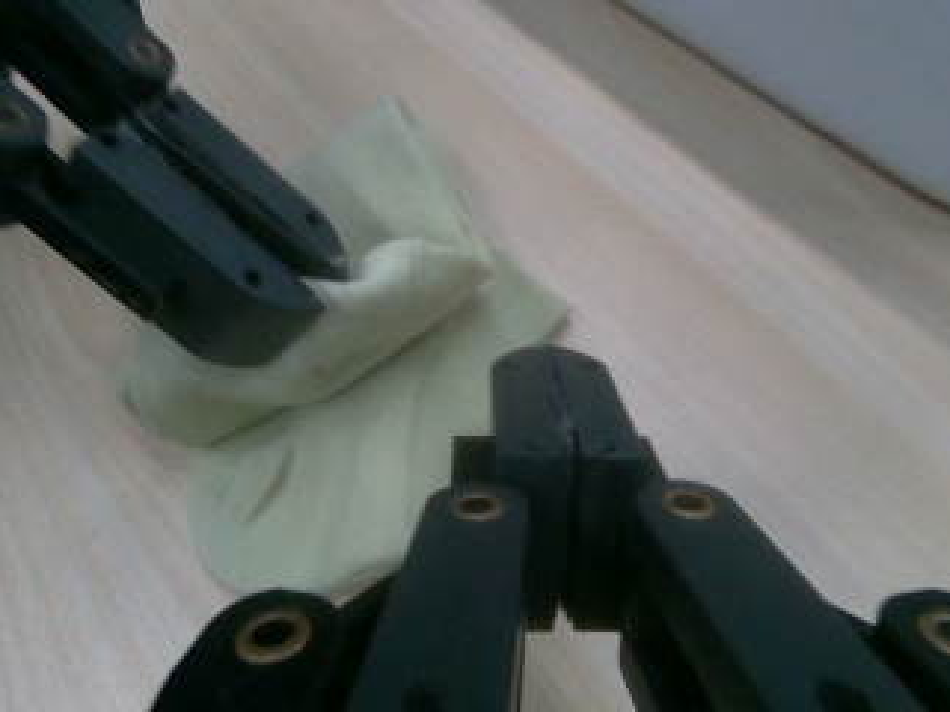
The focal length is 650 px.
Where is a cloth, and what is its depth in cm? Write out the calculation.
Pixel: (325, 428)
Opposite edges: (194, 531), (471, 225)
Size in pixels = √((471 - 194)² + (531 - 225)²) = 413 px
Actual size ≈ 9.3 cm
Distance from the camera = focal length · actual size / size in pixels = 650 · 9.3 / 413 = 14.6 cm
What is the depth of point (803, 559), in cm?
12.6
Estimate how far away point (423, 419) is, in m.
0.14
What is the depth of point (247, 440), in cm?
15.1
